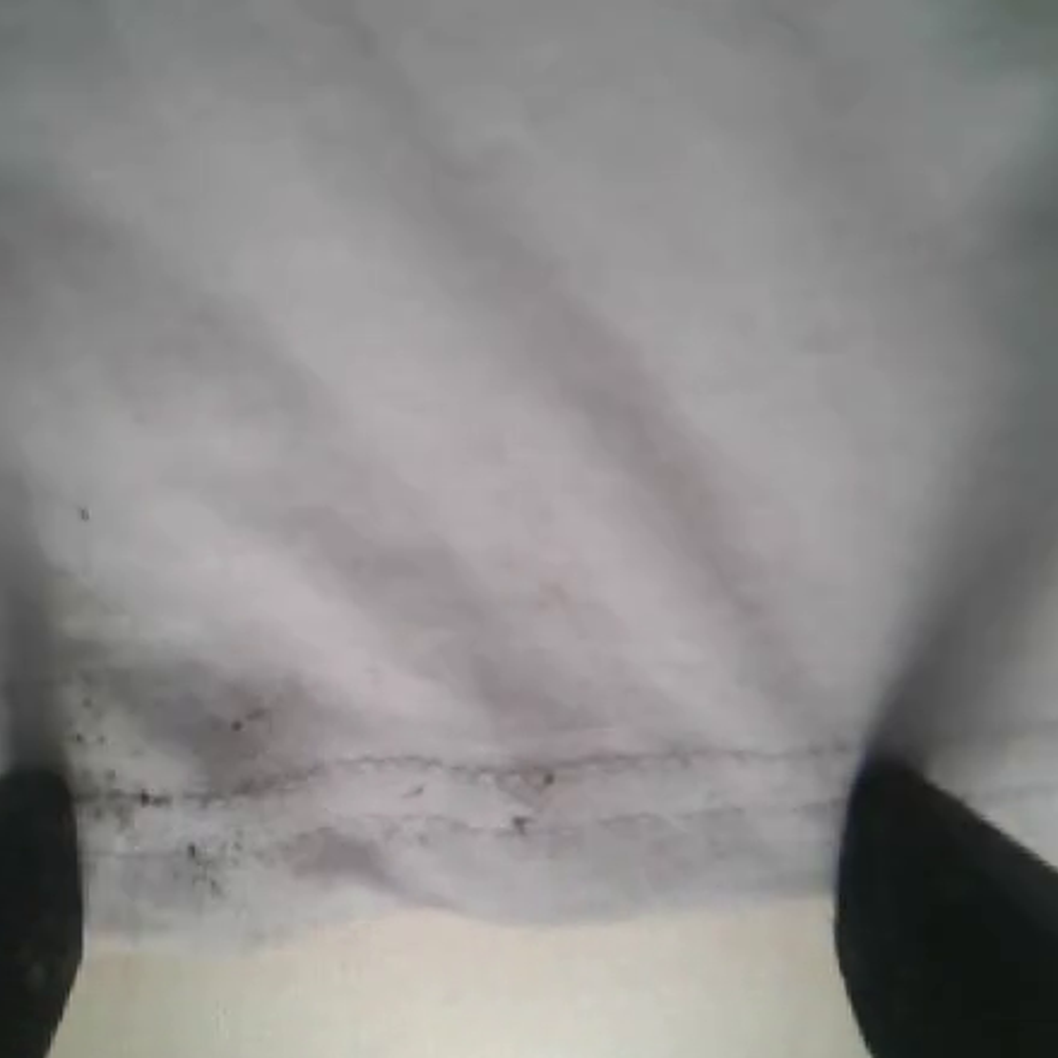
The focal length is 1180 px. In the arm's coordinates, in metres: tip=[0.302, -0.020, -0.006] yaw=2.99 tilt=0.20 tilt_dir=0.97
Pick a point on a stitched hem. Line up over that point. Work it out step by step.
Stitched hem: at (462, 770)
Where the gripper would land: (454, 816)
Error right in the image ≈ 0.001 m
Error up in the image ≈ 0.005 m
Image right, in the arm's axes = (cos(yaw), sin(yaw)) = (cos(2.99), sin(2.99)) = (-0.989, 0.151)
Image up, in the arm's axes = (-sin(yaw), cos(yaw)) = (-0.151, -0.989)
Move = error right × image right + error up × image up = 0.001 × (-0.989, 0.151) + 0.005 × (-0.151, -0.989) = (-0.002, -0.005) m
New position = tip + move = (0.302, -0.020) + (-0.002, -0.005) = (0.300, -0.025) m
Distance to move = √((-0.002)² + (-0.005)²) = 0.005 m
Lined up already (within 0.02 m)? 0.005 < 0.02, so yes
